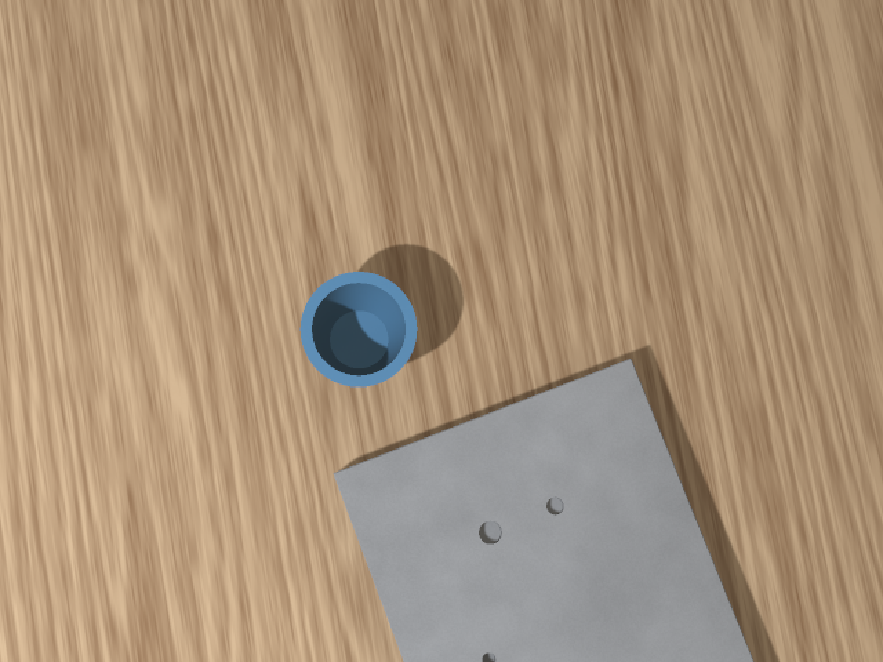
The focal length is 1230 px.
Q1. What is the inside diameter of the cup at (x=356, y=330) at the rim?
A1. 38 mm

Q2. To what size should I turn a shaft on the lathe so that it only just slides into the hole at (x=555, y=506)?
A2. 7 mm

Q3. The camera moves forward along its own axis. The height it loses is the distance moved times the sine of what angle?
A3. 81 deg

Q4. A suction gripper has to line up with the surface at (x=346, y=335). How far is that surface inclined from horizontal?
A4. 0 deg

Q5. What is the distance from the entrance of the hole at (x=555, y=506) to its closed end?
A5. 4 mm

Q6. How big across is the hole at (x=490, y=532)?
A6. 10 mm

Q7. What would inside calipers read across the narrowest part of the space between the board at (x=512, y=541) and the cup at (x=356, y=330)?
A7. 29 mm

